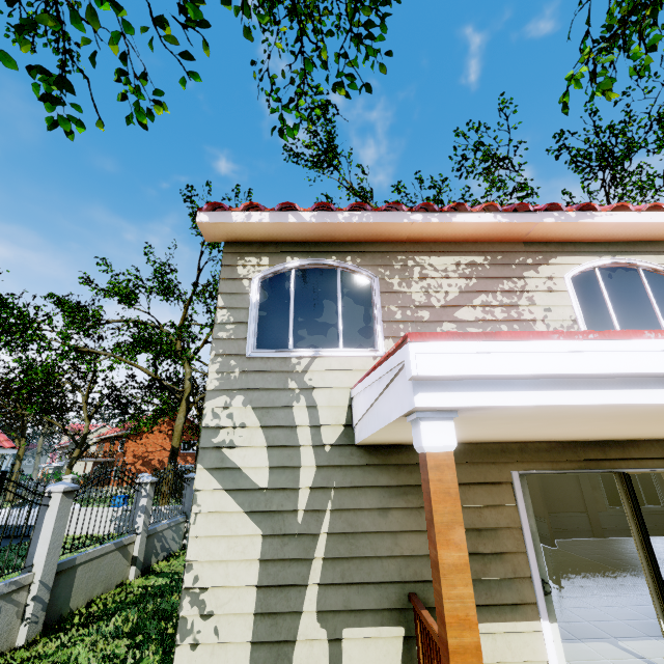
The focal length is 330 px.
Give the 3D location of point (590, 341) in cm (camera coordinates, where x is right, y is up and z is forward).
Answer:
(117, -4, 151)

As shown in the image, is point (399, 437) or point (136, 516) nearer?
point (399, 437)

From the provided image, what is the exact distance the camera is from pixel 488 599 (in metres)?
3.77

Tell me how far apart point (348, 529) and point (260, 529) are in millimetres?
1043

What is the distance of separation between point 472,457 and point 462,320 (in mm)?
1954

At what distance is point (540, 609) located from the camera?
12.3ft

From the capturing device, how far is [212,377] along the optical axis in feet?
15.2

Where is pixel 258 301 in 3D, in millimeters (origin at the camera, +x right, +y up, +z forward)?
(-1129, 472, 5125)

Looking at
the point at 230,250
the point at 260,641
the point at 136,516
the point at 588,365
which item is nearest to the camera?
the point at 588,365

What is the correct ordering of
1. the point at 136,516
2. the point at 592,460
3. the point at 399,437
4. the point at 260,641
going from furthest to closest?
the point at 136,516 > the point at 592,460 > the point at 260,641 > the point at 399,437

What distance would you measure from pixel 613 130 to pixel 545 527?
12637 mm

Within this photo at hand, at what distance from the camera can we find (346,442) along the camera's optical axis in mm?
4355

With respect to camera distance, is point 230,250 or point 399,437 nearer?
point 399,437

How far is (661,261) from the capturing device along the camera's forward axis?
5523 mm

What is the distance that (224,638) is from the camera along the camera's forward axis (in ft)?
11.8

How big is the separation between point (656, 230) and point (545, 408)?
20.0ft

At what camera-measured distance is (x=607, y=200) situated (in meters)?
12.2

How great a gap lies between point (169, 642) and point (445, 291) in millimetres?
7161

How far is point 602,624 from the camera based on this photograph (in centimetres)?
488

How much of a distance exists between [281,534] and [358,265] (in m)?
3.92

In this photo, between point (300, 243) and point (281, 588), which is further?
point (300, 243)

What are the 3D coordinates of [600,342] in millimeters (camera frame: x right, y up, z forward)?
(1216, -49, 1506)

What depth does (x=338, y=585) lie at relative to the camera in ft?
12.4
